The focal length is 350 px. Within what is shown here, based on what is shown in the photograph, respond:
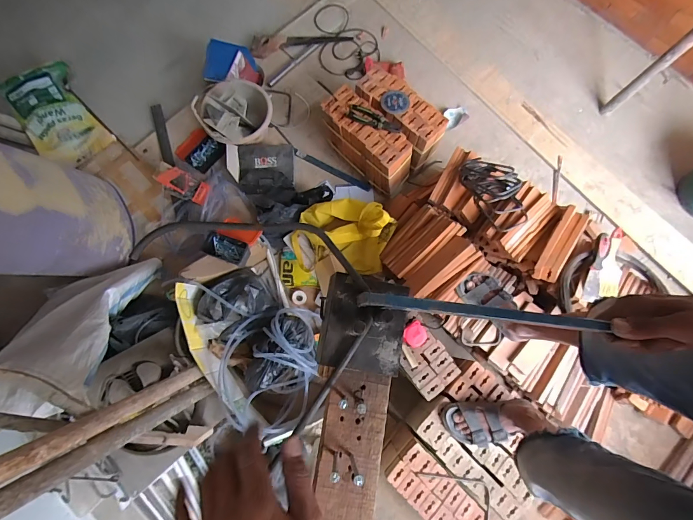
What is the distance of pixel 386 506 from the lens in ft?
3.836

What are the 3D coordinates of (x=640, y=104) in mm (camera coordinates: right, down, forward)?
(1237, -654, 1492)

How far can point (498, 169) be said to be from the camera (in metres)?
1.117

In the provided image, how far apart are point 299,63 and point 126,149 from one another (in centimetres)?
78.0

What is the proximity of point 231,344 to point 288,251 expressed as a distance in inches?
14.89

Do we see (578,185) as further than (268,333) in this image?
Yes

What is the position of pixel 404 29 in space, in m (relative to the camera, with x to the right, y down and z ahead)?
(0.261, -1.044, 1.607)

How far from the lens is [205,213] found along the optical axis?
1303 mm

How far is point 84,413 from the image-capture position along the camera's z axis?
0.709 metres

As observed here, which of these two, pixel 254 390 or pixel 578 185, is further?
pixel 578 185

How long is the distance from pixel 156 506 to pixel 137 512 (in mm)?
97

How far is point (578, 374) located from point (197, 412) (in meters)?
1.155

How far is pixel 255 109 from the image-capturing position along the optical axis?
52.00 inches

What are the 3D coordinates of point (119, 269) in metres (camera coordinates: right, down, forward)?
(-0.788, 0.034, 1.234)

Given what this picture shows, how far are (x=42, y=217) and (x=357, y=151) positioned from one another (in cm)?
97.8

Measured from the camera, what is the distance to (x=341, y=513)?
320 millimetres

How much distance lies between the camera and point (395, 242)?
1.159 meters

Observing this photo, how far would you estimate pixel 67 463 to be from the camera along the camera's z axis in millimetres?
636

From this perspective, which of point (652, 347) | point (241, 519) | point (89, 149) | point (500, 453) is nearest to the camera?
point (241, 519)

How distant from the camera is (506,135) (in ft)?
4.786

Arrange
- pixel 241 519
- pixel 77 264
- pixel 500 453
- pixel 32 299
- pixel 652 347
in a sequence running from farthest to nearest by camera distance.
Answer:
pixel 32 299 → pixel 77 264 → pixel 500 453 → pixel 652 347 → pixel 241 519

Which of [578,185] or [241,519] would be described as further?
[578,185]

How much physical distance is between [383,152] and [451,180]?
0.247 metres
